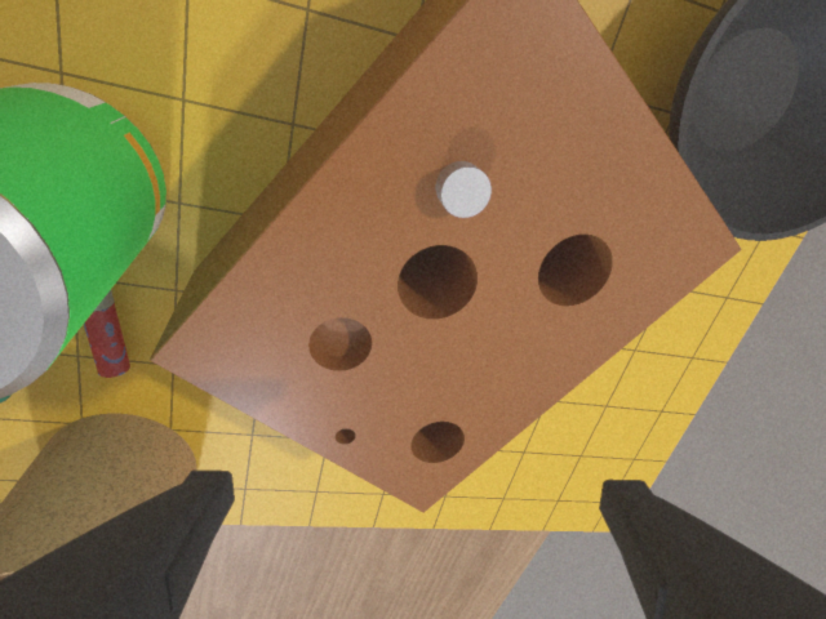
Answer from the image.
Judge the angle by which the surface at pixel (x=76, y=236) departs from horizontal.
90°
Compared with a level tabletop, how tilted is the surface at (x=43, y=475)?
87°
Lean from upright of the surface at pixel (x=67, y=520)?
1°
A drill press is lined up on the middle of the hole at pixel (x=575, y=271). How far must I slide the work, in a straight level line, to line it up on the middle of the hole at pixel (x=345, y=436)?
11.1 cm
